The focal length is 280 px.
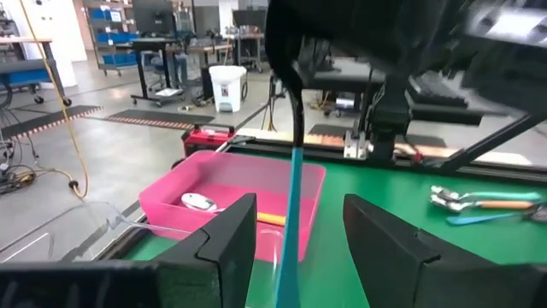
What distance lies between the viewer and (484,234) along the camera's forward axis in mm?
418

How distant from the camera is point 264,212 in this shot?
468mm

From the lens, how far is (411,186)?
54.8cm

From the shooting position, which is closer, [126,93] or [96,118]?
[96,118]

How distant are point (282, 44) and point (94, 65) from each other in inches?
245.18

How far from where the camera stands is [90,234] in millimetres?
1643

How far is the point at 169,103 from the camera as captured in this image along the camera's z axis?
169.73 inches

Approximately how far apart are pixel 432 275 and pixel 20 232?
91.65 inches

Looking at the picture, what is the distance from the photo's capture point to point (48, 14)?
4253 mm

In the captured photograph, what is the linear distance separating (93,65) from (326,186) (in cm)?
597.3

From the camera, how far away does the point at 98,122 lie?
137.64 inches

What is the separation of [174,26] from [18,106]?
2346 millimetres

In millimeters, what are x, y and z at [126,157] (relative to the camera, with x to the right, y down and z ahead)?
(-1421, 12, 2610)

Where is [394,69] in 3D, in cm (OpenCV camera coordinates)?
(5.9, -4.3, 13.7)

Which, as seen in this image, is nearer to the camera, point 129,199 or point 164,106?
point 129,199

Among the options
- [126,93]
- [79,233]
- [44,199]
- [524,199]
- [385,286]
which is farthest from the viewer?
[126,93]

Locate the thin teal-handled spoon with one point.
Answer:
[291,217]

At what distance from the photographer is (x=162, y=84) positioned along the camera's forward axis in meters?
4.597
